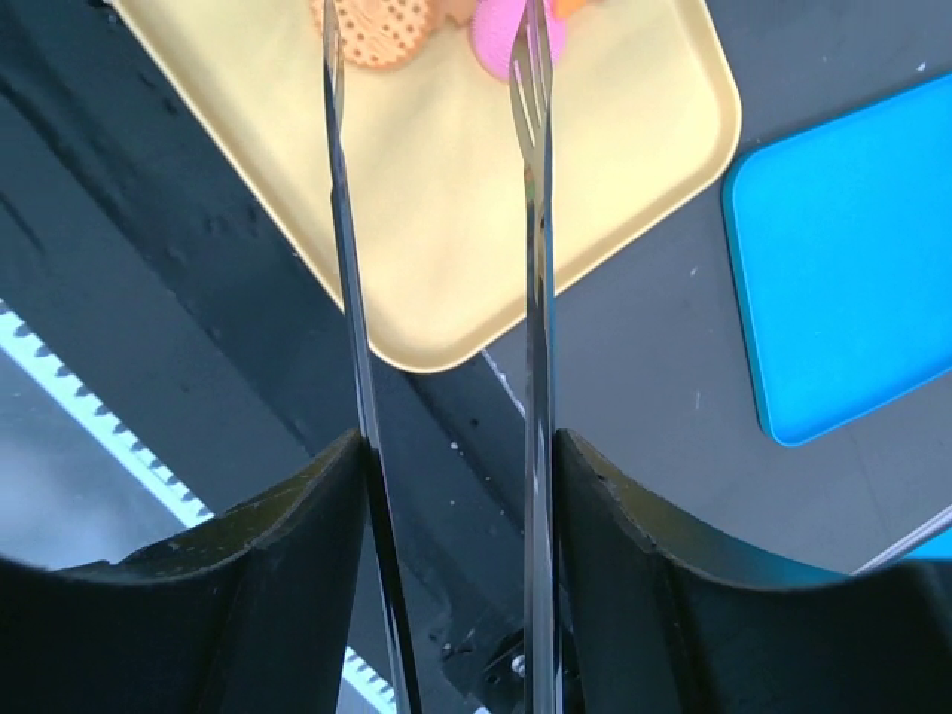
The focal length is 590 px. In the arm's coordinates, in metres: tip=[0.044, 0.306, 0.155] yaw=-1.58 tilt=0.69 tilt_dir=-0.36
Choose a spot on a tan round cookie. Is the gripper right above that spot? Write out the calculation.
Tan round cookie: at (381, 30)
Where the gripper would land: (382, 339)
Error right in the image ≈ -0.001 m
Error up in the image ≈ 0.130 m
Image right, in the arm's axes = (cos(yaw), sin(yaw)) = (cos(-1.58), sin(-1.58)) = (-0.009, -1.000)
Image up, in the arm's axes = (-sin(yaw), cos(yaw)) = (1.000, -0.009)
Move = error right · image right + error up · image up = -0.001 · (-0.009, -1.000) + 0.130 · (1.000, -0.009) = (0.130, 0.000) m
Target = tip + move = (0.044, 0.306) + (0.130, 0.000) = (0.174, 0.306) m
Length of the move = √(0.130² + 0.000²) = 0.130 m
Lined up (within 0.02 m)? 0.130 ≥ 0.02, so no
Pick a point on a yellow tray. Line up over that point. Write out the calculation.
Yellow tray: at (646, 130)
Where the gripper would land: (382, 339)
Error right in the image ≈ 0.133 m
Error up in the image ≈ 0.103 m
Image right, in the arm's axes = (cos(yaw), sin(yaw)) = (cos(-1.58), sin(-1.58)) = (-0.009, -1.000)
Image up, in the arm's axes = (-sin(yaw), cos(yaw)) = (1.000, -0.009)
Move = error right · image right + error up · image up = 0.133 · (-0.009, -1.000) + 0.103 · (1.000, -0.009) = (0.102, -0.134) m
Target = tip + move = (0.044, 0.306) + (0.102, -0.134) = (0.146, 0.172) m
Length of the move = √(0.102² + (-0.134)²) = 0.168 m
Already lined up (within 0.02 m)? 0.168 ≥ 0.02, so no
